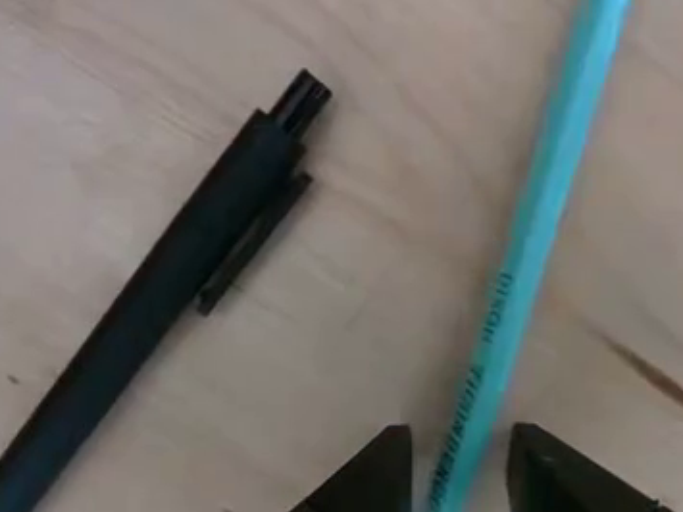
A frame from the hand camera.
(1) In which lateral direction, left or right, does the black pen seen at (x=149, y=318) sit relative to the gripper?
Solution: left
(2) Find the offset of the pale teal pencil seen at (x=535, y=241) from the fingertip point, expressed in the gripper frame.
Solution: right: 0.5 inches, up: 1.4 inches, forward: 0.3 inches
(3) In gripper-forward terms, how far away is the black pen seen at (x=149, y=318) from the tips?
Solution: 0.3 inches
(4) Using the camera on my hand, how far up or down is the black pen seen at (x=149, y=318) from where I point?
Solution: up: 0.9 inches
